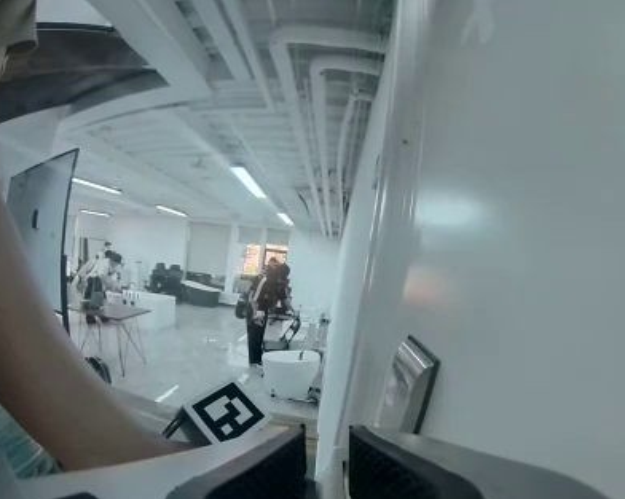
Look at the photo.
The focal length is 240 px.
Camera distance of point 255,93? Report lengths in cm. Approximately 160.9 centimeters
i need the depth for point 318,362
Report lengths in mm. Approximately 2462 millimeters
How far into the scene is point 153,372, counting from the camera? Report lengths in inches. Approximately 95.7 inches
